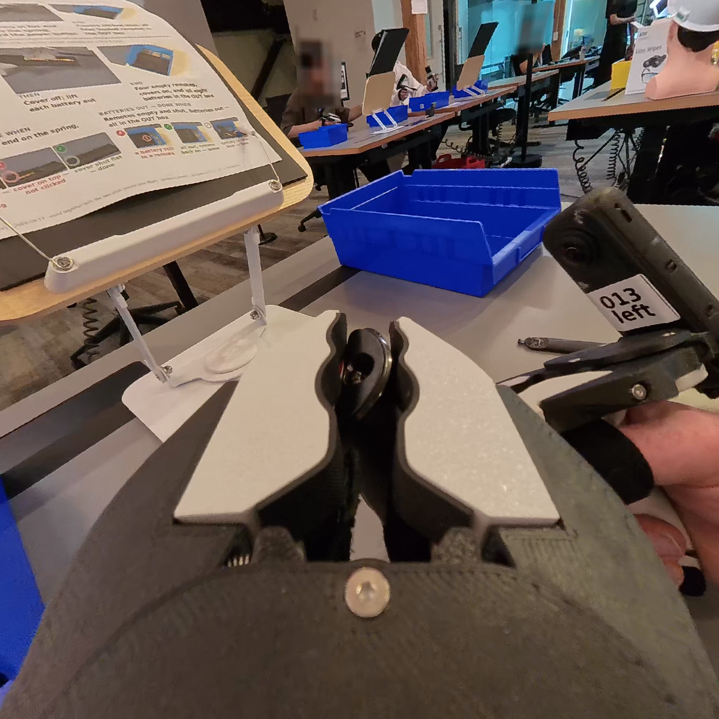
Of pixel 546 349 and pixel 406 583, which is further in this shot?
pixel 546 349

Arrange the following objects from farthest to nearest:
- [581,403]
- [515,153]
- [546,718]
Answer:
[515,153]
[581,403]
[546,718]

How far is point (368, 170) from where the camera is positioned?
9.339 ft

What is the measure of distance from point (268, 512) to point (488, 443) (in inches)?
1.80

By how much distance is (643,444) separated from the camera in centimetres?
14.4

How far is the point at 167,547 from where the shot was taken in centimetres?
6.0

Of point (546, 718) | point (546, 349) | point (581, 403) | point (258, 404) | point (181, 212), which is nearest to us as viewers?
point (546, 718)

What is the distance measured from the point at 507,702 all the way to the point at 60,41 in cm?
52.9

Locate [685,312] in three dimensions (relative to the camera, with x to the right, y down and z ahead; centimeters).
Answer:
(16.3, -2.4, 17.4)

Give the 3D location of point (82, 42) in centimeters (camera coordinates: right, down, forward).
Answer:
(-26.5, -30.3, 33.5)

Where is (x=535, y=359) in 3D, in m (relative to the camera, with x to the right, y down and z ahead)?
(0.172, -0.002, 0.345)

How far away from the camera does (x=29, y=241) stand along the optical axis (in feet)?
0.863

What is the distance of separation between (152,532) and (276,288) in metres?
0.557

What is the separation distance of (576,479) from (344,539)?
0.527 feet

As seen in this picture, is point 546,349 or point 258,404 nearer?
point 258,404

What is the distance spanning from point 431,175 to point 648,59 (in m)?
1.519

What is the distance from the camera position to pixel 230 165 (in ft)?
1.166

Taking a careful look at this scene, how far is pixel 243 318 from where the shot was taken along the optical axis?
0.516m

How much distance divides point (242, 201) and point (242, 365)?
6.97 inches

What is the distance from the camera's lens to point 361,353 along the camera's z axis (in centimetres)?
12.0

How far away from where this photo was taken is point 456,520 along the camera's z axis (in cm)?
6.5

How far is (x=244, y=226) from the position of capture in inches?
13.77

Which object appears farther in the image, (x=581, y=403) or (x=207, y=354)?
(x=207, y=354)
